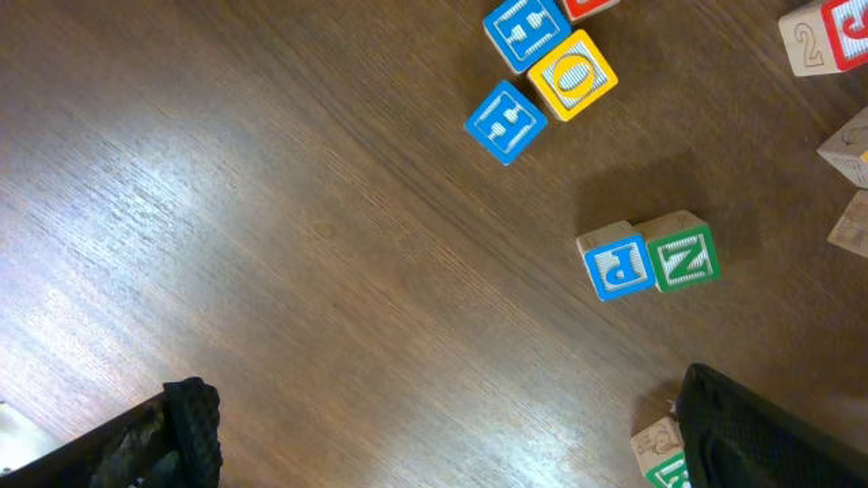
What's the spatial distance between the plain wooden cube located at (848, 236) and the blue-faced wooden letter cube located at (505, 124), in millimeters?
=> 188 mm
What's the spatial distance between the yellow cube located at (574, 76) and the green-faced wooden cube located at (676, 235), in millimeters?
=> 93 mm
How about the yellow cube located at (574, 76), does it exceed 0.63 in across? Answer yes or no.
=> Yes
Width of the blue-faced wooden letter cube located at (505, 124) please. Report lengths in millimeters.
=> 30 mm
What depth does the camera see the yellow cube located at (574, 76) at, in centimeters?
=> 20.4 cm
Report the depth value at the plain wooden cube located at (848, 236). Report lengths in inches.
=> 8.9 in
